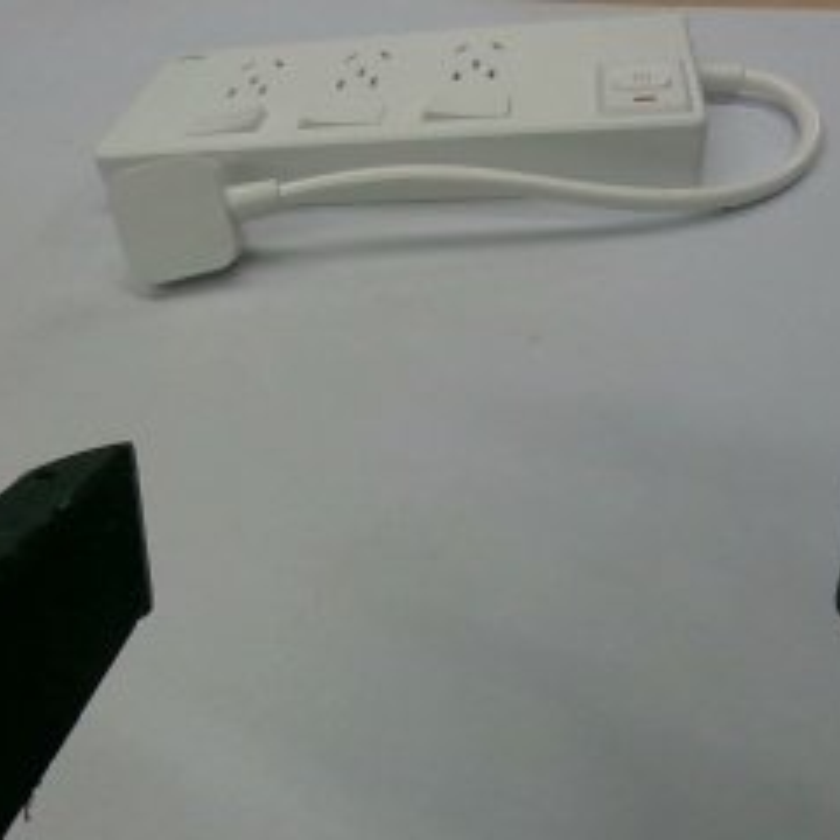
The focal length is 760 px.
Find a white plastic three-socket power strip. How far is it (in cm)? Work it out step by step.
Location: (551, 110)
Endpoints: (108, 177), (791, 87)
Span in pixels = sqrt((791 - 108)**2 + (177 - 87)**2) = 689 px
True span ~ 23.7 cm
Distance from the camera = focal length * true span / span in pixels = 760 * 23.7 / 689 = 26.1 cm
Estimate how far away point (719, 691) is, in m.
0.141
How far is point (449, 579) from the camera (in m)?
0.165
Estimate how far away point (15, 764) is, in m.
0.067
